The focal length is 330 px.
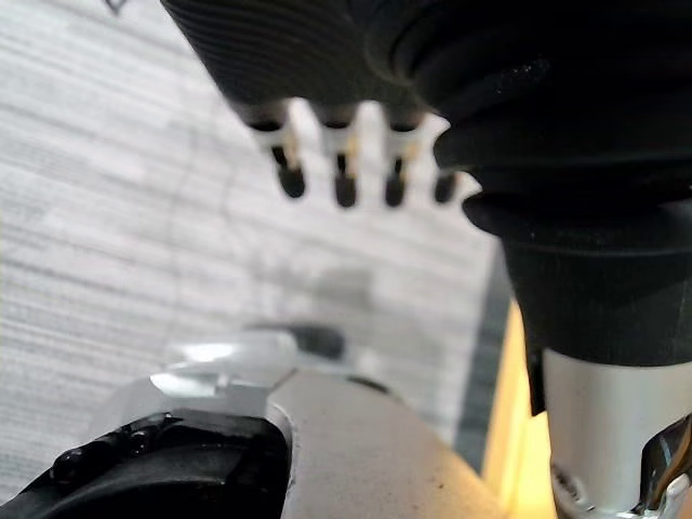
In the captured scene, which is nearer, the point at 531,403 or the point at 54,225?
the point at 531,403

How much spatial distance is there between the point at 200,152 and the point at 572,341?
2.019ft

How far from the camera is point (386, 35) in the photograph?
0.06m

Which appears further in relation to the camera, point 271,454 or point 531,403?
point 271,454

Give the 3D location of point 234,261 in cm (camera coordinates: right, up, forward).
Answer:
(-20.5, 1.5, 54.7)

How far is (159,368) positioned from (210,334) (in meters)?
0.09

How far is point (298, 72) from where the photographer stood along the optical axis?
87mm

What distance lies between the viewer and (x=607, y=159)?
0.151 feet

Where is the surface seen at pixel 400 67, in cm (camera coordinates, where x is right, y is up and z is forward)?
(0.9, 4.0, 6.6)

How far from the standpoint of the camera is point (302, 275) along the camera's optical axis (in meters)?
0.57

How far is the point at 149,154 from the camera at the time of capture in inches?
21.06

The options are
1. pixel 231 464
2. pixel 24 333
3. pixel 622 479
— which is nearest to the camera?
pixel 622 479

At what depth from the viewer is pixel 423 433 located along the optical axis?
108mm

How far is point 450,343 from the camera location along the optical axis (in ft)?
2.05

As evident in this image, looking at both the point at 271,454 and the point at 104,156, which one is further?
the point at 104,156

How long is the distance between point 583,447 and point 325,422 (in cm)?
6.8

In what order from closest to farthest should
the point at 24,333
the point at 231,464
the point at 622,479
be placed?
the point at 622,479 < the point at 231,464 < the point at 24,333

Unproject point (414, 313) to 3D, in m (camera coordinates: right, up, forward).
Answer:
(0.108, -0.081, 0.613)

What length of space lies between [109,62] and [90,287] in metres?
0.37

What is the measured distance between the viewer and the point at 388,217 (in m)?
0.62

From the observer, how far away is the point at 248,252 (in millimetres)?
553

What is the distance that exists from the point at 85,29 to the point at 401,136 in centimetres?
69.9

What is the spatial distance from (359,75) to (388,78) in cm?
1.8
